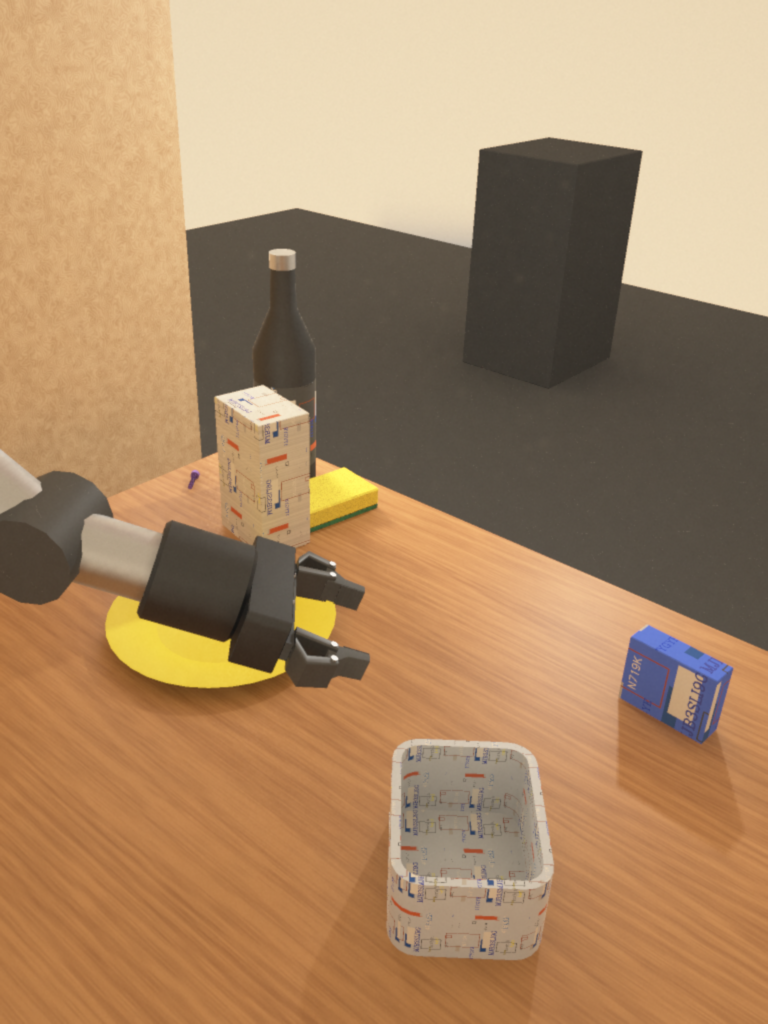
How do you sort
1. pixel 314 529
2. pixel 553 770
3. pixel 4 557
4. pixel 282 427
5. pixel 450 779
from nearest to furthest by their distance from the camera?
pixel 4 557 < pixel 450 779 < pixel 553 770 < pixel 282 427 < pixel 314 529

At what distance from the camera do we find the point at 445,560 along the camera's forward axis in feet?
3.521

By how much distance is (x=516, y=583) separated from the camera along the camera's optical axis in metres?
1.037

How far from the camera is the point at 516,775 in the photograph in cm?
72.1

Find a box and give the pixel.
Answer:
(675, 683)

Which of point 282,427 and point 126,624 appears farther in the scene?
point 282,427

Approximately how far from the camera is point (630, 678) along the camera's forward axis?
2.814 ft

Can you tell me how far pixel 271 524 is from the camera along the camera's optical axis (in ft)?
3.434

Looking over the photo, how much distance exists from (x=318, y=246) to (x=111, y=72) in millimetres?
4952

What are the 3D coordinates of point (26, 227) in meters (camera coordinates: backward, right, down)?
(-1.132, -0.432, -0.344)

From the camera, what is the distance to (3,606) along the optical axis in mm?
968

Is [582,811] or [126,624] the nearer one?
[582,811]

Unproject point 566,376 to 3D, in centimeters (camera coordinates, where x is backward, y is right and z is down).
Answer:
(-407.8, 79.4, -59.0)

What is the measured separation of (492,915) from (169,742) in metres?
0.326

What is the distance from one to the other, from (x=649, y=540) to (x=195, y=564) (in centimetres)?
251.2

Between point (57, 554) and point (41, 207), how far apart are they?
0.717 metres

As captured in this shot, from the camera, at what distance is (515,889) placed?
0.602 meters

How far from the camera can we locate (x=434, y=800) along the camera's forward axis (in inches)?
29.18
